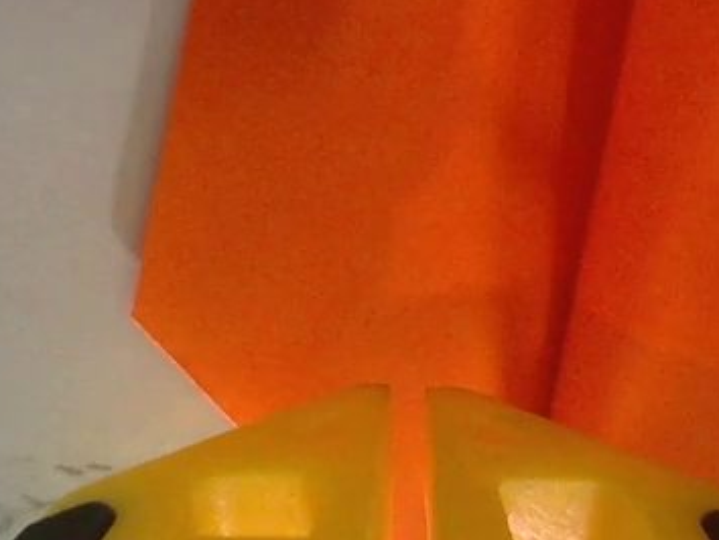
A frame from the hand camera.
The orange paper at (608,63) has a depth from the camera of 0.094 m.
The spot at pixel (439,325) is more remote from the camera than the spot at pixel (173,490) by 0.030 m.
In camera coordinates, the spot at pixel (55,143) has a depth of 0.068 m.
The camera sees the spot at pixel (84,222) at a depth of 0.073 m.
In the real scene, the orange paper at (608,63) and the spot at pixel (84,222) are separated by 0.063 m, point to point.
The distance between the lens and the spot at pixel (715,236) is 0.086 m.
